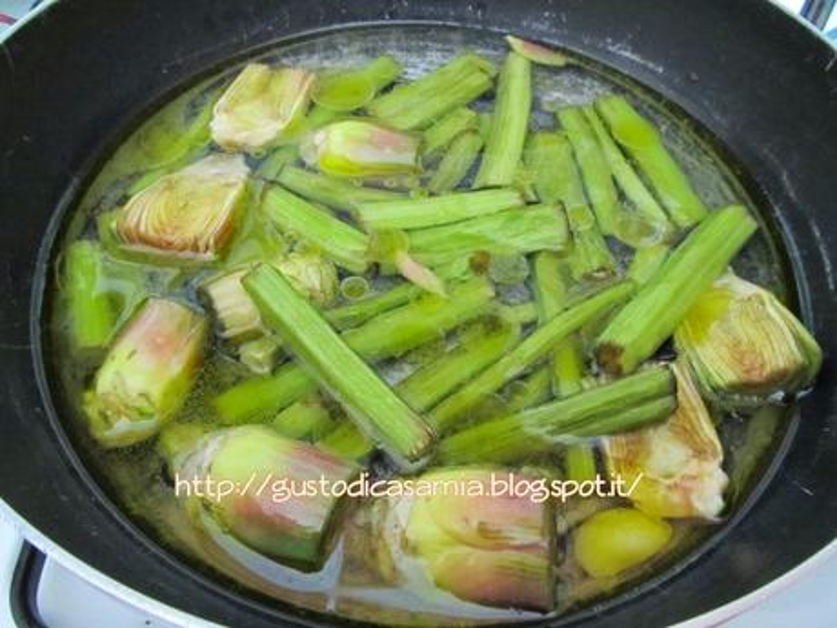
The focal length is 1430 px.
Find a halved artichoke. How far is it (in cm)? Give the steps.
Pixel: (266, 490)
Edge pixels: (171, 452), (335, 525)
Size in pixels = √((335 - 171)² + (525 - 452)²) = 180 px
Real size ≈ 4.9 cm
Distance from the camera = focal length · real size / size in pixels = 1430 · 4.9 / 180 = 38.9 cm
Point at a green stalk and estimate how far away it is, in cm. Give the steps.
Pixel: (366, 346)
Edge pixels: (221, 415), (490, 288)
Size in pixels = √((490 - 221)² + (415 - 288)²) = 297 px
Real size ≈ 9.0 cm
Distance from the camera = focal length · real size / size in pixels = 1430 · 9.0 / 297 = 43.3 cm
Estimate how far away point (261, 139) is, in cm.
48.4
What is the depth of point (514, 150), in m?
0.481
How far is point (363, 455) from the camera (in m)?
0.409
